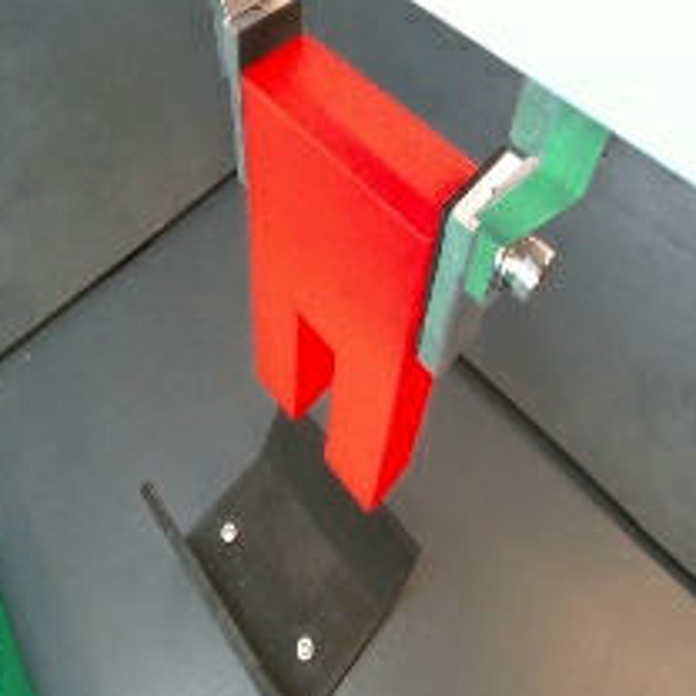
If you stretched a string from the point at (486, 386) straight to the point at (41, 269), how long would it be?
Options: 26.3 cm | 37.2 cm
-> 37.2 cm
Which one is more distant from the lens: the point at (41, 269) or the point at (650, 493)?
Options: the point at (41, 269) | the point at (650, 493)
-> the point at (41, 269)
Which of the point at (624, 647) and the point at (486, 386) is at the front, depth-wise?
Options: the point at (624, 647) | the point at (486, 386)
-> the point at (624, 647)
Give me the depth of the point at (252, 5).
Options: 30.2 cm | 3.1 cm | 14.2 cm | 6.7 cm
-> 14.2 cm
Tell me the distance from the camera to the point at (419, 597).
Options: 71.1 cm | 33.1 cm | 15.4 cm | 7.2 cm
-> 33.1 cm
